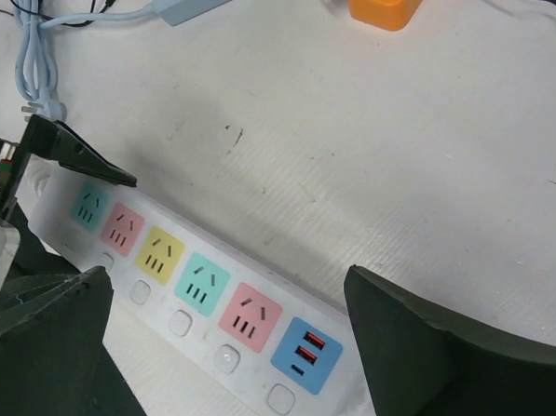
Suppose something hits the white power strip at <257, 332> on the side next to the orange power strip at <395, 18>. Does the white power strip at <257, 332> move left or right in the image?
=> Left
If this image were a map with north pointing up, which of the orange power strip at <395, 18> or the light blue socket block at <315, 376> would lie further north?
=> The orange power strip
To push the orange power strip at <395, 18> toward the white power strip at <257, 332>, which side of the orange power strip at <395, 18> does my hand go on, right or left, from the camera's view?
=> Right
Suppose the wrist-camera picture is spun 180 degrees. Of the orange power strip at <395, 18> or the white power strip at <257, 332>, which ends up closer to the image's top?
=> The white power strip
